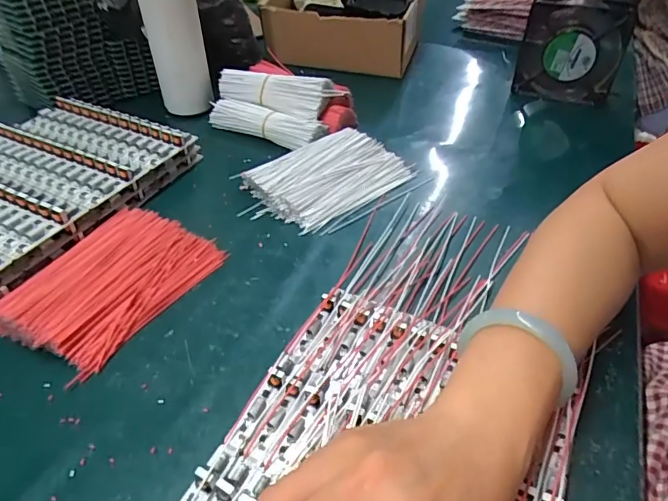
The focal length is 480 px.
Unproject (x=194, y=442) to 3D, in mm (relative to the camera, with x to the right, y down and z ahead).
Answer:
(-86, 119, 299)

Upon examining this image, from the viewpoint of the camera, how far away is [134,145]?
1.632 ft

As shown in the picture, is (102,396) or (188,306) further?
(188,306)

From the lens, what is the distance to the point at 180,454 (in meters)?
0.293

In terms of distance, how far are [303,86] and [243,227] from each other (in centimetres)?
20.4

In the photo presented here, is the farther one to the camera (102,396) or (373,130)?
(373,130)

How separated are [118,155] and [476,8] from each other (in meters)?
0.646

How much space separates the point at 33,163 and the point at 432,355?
41.7 cm

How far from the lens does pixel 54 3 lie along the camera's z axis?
0.517 meters

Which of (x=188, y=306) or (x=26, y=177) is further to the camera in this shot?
(x=26, y=177)

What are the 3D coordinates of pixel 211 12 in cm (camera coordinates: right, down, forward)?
(-15.4, -29.8, 59.6)

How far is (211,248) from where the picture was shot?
0.423 metres

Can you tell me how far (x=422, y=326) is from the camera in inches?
13.98

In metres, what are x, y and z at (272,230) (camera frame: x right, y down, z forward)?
(-0.058, -0.019, 0.453)

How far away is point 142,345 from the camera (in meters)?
0.354

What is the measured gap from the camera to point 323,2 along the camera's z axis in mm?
747

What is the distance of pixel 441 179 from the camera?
1.668 ft

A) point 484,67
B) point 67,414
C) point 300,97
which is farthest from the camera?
point 484,67

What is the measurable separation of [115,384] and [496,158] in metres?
0.455

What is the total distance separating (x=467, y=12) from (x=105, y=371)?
2.592ft

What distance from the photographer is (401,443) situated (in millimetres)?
221

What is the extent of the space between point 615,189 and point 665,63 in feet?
3.050

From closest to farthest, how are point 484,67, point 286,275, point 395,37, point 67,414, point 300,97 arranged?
point 67,414
point 286,275
point 300,97
point 395,37
point 484,67
